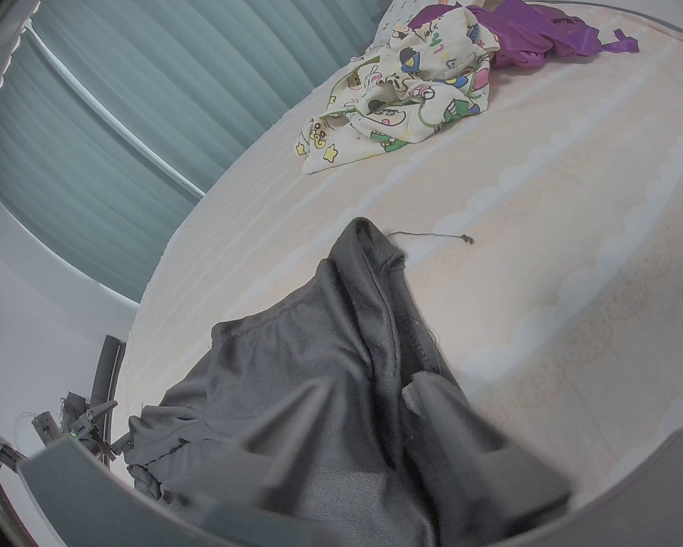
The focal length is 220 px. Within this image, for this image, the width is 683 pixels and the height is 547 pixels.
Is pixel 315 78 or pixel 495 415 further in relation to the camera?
pixel 315 78

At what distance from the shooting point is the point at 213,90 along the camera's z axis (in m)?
0.986

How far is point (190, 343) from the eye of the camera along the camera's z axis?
0.283 m

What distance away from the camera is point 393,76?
0.570 ft

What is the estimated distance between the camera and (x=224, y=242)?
15.00 inches

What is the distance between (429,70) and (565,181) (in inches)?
5.93

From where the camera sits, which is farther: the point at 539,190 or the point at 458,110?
the point at 458,110

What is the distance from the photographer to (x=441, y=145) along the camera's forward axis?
160 millimetres

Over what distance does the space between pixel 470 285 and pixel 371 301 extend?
58mm

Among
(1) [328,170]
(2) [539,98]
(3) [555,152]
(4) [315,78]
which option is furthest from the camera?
(4) [315,78]

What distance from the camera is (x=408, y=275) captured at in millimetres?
128

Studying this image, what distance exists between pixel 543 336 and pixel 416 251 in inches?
3.31

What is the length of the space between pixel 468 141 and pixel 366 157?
10.9 centimetres

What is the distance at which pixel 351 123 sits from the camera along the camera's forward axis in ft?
0.740

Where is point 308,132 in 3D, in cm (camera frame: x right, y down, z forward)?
(-5.2, -19.9, 28.0)

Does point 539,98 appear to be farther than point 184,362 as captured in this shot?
No

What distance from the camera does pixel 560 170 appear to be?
3.51 inches

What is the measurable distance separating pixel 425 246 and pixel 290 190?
9.31 inches

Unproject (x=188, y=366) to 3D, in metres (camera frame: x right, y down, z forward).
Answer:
(-0.209, 0.125, 0.259)

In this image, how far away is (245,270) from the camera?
26.0 centimetres

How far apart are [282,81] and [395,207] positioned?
149.3cm

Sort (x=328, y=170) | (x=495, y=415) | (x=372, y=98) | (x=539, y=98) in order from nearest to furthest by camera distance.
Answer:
(x=495, y=415), (x=539, y=98), (x=372, y=98), (x=328, y=170)

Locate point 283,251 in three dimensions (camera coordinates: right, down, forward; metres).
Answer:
(-0.059, -0.021, 0.223)
